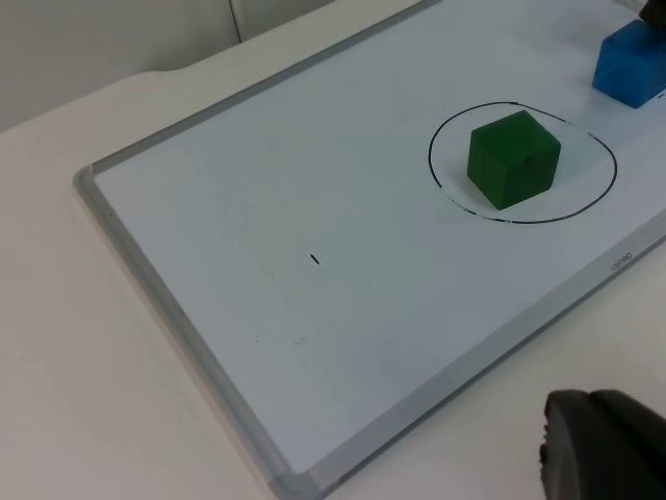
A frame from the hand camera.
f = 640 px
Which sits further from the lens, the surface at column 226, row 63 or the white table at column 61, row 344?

In this photo, of the white table at column 61, row 344 and the surface at column 226, row 63, the more distant one is the surface at column 226, row 63.

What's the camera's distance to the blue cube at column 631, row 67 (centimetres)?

The z-distance from the camera to the blue cube at column 631, row 67 is 55.6cm.

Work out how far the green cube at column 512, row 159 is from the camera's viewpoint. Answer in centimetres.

The green cube at column 512, row 159 sits 48.2cm from the camera.

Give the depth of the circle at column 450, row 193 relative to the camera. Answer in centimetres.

The depth of the circle at column 450, row 193 is 53.6cm.

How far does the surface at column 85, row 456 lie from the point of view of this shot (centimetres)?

Looking through the camera, the surface at column 85, row 456 is about 42.1cm away.

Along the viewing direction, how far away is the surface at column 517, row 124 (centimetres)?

The depth at the surface at column 517, row 124 is 50.6cm.

